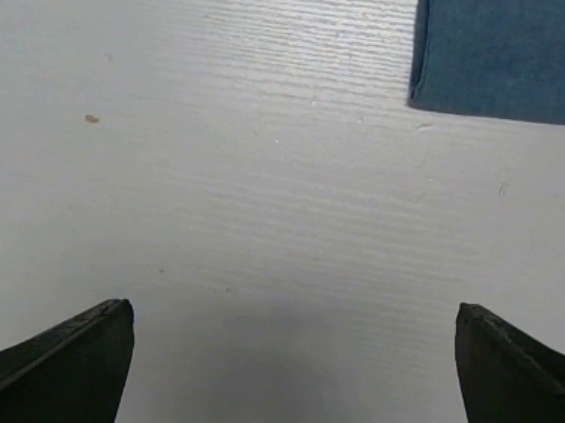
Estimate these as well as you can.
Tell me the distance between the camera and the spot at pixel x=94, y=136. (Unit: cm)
28.6 centimeters
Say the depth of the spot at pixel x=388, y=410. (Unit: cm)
29.5 centimeters
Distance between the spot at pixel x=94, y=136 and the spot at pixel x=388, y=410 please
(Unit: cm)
20.0 centimeters
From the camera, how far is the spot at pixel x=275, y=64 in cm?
27.8 centimeters
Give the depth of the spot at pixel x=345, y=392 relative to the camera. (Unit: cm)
29.4 centimeters
